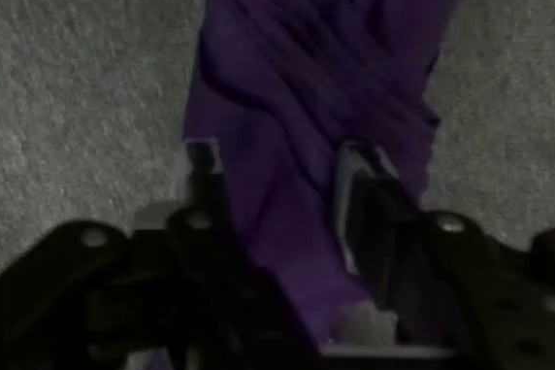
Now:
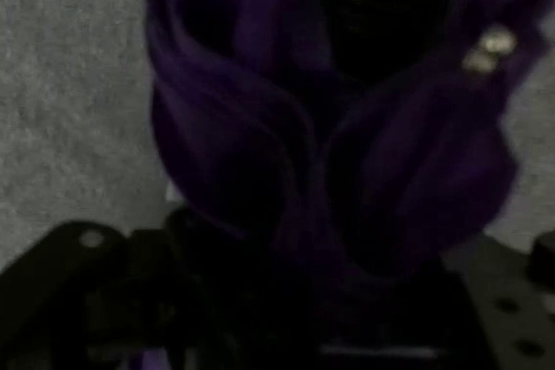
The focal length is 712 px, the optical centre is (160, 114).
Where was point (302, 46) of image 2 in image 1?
moved
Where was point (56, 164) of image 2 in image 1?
hidden
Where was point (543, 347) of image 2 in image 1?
on the gripper
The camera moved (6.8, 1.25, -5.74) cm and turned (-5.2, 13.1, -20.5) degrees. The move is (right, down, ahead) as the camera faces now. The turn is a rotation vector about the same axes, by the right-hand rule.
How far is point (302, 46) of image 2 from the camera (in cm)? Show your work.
In image 1: it moved, so can't triangulate
Estimated depth ≈ 11.7 cm
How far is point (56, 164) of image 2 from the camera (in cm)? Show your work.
In image 1: hidden, so can't triangulate
Estimated depth ≈ 32.4 cm
